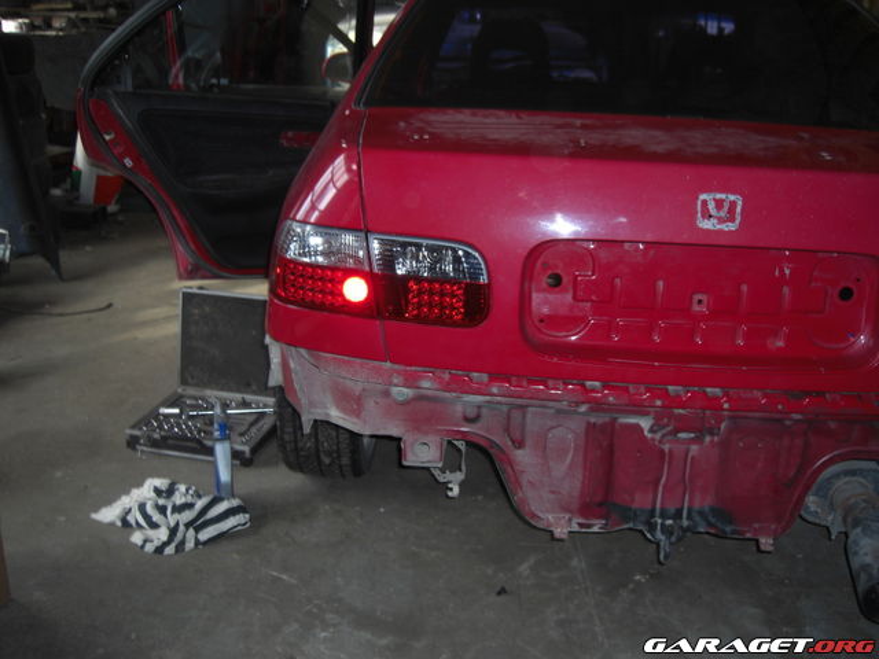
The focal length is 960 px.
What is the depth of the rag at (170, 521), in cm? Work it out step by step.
Edge pixels: (90, 514), (250, 524)
True span ≈ 39.2 cm
Span in pixels = sqrt((250 - 90)^2 + (524 - 514)^2) = 160 px
Depth = focal length * true span / span in pixels = 960 * 39.2 / 160 = 235.2 cm
